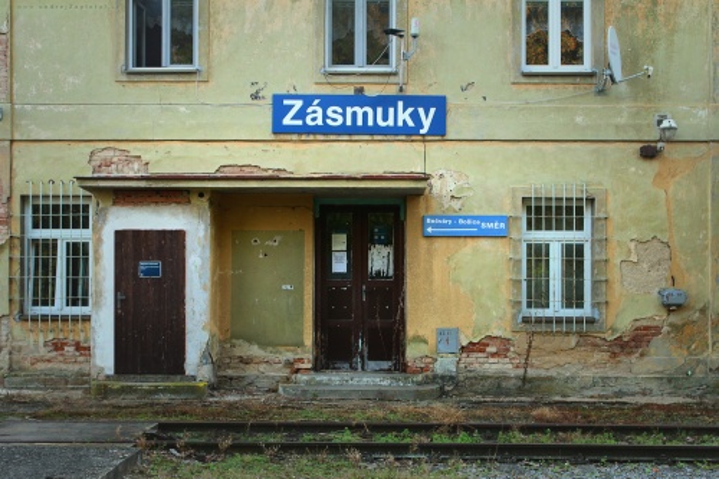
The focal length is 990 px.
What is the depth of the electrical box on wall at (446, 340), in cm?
1308.6
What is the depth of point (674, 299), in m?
12.91
